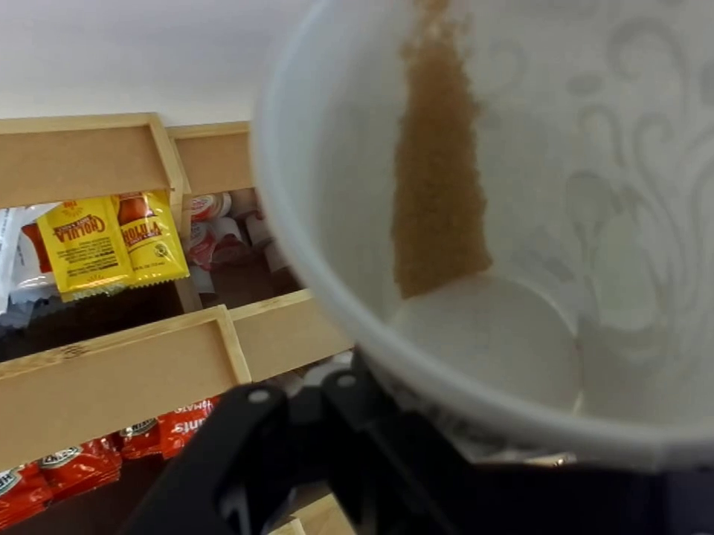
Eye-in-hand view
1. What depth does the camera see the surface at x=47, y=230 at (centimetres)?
around 32.1 centimetres
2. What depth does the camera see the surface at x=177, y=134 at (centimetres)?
around 37.3 centimetres
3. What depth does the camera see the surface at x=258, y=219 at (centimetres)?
around 47.5 centimetres
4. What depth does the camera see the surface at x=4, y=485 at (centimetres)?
around 27.3 centimetres
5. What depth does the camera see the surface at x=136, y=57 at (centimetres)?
around 30.4 centimetres
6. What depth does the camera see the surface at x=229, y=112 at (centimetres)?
around 38.4 centimetres
